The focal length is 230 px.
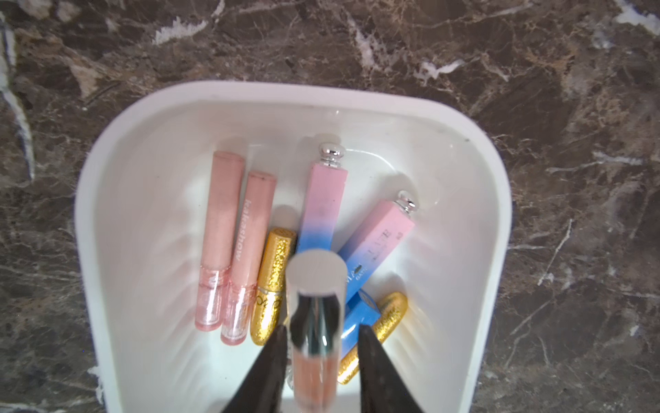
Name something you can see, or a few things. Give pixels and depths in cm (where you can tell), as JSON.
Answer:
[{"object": "silver-capped lip gloss", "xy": [316, 282]}, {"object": "storage box", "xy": [107, 214], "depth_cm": 8.2}]

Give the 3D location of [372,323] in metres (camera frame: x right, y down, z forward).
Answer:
(0.033, 0.073, 0.154)

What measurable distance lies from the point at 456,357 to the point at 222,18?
0.21 m

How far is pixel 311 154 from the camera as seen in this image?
0.14 metres

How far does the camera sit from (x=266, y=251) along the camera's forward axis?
0.14 m

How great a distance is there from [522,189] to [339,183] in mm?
144

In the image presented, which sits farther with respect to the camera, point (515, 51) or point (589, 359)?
point (589, 359)

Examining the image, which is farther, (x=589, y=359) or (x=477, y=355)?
(x=589, y=359)

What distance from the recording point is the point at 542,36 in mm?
147

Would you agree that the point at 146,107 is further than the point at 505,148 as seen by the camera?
No

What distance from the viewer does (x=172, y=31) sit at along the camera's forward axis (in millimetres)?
124

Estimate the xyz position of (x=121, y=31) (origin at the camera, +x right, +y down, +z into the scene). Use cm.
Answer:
(-10.5, -8.6, 12.1)

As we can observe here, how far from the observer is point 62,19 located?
0.383 ft

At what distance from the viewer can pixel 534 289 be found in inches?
7.61

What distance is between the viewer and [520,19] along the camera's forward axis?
0.471ft

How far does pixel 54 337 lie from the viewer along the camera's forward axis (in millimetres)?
153

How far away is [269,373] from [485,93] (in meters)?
0.19

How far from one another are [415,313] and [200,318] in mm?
138
